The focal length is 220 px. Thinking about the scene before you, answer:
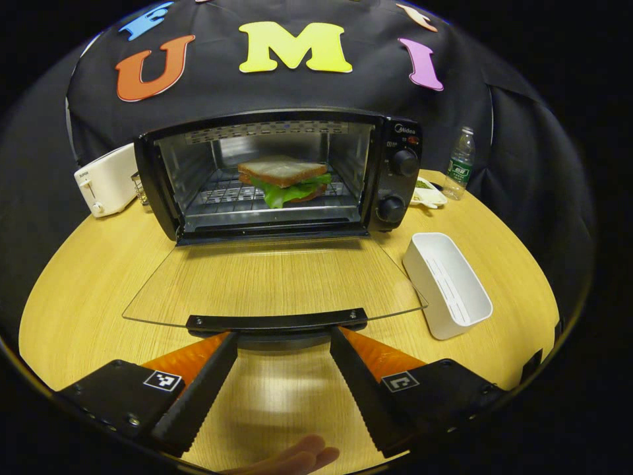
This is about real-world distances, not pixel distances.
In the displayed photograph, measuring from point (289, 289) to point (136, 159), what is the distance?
0.254 m

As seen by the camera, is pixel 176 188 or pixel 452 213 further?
pixel 452 213

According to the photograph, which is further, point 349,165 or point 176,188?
point 349,165

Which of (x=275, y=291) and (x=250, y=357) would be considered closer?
(x=250, y=357)

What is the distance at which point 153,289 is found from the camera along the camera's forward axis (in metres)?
0.202

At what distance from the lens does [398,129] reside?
194 mm

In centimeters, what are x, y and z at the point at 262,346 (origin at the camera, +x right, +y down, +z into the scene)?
(-3.8, 9.4, 13.5)

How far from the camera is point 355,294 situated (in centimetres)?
22.7

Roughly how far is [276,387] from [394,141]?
303 mm

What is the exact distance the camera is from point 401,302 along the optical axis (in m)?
0.218

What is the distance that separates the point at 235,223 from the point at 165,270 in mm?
126

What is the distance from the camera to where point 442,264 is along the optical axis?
0.255m

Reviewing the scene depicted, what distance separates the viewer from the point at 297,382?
5.68 inches

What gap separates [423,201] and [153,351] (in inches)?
19.73

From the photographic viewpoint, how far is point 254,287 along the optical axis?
0.225 metres

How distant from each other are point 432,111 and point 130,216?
96.8cm

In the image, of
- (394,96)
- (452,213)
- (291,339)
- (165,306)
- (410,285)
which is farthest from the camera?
(394,96)

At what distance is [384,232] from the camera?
31.9 cm

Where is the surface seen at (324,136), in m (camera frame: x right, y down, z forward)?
(0.023, -0.235, 0.391)

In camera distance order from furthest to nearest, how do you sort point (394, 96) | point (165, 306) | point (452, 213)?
point (394, 96), point (452, 213), point (165, 306)

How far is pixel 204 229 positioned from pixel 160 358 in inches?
8.36

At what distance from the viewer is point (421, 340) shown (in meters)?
0.178

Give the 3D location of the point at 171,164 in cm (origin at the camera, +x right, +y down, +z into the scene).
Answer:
(-17.6, -10.6, 20.3)
